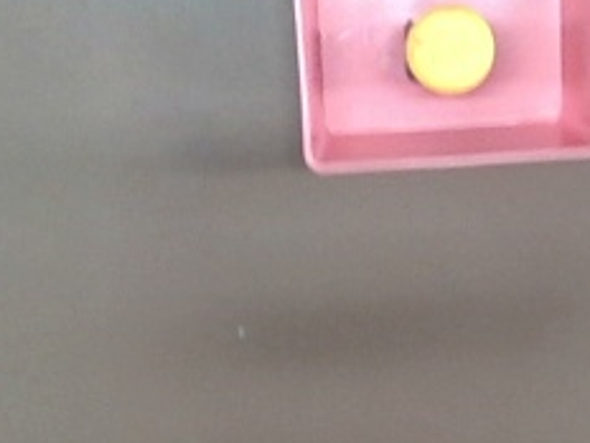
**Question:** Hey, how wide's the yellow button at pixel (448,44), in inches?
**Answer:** 1.5

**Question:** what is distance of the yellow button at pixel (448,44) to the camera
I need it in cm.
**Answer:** 44.1

